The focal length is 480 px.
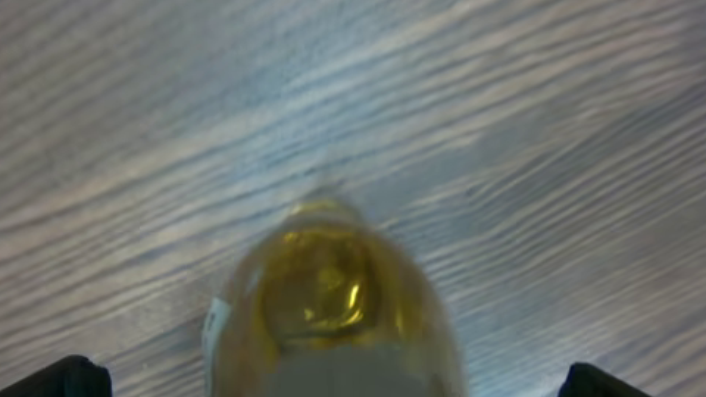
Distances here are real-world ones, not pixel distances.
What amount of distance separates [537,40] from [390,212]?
0.10m

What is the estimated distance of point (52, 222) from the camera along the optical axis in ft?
0.64

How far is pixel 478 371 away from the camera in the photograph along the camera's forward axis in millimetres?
207

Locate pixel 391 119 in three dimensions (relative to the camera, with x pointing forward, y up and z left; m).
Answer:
(0.204, 0.033, -0.016)

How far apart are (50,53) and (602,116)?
235 millimetres

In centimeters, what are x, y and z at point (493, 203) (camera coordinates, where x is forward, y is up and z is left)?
(20.6, -0.2, -5.9)

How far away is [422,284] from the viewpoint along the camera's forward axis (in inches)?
8.07

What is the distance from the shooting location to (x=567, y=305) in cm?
20.8

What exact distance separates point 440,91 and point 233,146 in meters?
0.09

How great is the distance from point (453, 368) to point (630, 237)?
9.4 cm

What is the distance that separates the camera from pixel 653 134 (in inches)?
8.26

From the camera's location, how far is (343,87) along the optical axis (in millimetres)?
202

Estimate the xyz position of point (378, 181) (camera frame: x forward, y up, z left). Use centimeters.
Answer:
(20.4, 0.7, -1.1)

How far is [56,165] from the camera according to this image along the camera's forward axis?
0.20 metres

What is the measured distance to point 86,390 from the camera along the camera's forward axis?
89mm

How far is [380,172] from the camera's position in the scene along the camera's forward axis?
204mm

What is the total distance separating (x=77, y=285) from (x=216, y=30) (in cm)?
12.4

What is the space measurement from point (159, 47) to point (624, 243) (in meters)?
0.21
